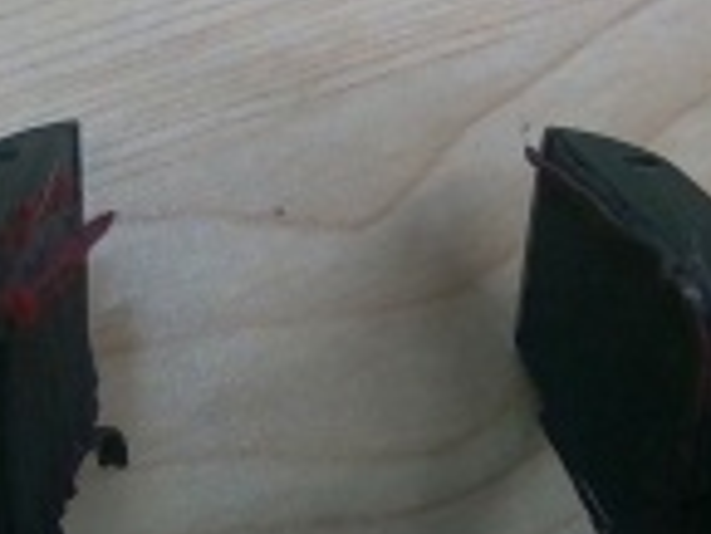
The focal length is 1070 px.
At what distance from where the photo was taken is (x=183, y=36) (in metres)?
0.123

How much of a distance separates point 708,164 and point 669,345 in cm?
5.5

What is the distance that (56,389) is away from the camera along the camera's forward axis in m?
0.080

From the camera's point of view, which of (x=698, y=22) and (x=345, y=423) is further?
(x=698, y=22)

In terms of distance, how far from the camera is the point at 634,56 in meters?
0.130

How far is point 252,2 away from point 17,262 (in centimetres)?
6.1

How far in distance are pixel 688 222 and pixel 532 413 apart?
35 millimetres

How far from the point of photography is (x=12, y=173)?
0.085 m

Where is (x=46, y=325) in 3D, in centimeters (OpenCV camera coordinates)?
(-2.3, 0.4, 7.8)

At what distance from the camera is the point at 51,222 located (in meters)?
0.084

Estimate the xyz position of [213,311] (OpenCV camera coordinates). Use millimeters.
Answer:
(-15, 4, 110)

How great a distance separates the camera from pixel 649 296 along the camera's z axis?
3.10 inches

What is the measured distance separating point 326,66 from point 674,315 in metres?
0.060

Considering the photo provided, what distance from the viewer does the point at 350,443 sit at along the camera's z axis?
4.22 inches

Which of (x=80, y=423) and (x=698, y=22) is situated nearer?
(x=80, y=423)

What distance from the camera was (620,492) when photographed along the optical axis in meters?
0.085

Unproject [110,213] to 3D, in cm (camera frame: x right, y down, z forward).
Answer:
(-2.6, -0.6, 10.9)

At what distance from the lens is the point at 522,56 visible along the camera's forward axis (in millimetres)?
128

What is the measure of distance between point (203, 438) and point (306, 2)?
2.14 inches
